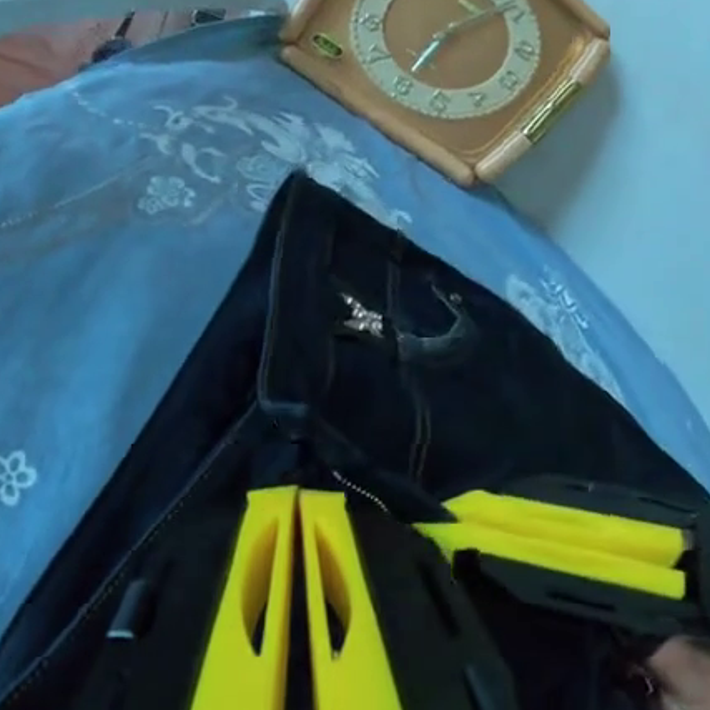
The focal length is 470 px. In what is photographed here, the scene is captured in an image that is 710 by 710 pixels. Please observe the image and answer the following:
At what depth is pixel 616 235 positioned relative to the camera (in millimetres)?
885

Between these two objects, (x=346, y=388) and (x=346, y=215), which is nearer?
(x=346, y=388)

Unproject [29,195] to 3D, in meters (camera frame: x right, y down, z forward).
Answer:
(-0.221, -0.132, 0.286)

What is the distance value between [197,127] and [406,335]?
1.015 ft

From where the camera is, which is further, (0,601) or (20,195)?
(20,195)

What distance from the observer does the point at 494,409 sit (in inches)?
15.45

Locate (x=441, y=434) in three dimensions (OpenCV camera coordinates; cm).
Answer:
(6.0, 5.3, 32.1)

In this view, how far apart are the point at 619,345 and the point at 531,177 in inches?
13.87

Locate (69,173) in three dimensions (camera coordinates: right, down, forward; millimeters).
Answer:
(-209, -156, 319)

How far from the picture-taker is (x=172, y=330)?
27.4cm

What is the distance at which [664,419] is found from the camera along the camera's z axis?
76.7cm

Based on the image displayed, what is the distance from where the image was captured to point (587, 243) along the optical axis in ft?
3.009

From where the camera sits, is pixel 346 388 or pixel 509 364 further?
pixel 509 364

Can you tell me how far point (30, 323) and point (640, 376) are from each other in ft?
2.986

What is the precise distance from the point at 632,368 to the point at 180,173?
2.539ft

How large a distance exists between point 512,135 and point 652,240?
0.366 metres

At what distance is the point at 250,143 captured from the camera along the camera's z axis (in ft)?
1.607

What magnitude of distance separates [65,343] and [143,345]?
0.045m

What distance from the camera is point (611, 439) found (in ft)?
1.678

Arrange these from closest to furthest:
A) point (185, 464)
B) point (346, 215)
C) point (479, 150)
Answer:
1. point (185, 464)
2. point (346, 215)
3. point (479, 150)

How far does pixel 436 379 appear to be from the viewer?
1.196 ft

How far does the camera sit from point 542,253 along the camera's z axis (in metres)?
0.821

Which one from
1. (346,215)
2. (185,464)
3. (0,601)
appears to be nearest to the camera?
(0,601)
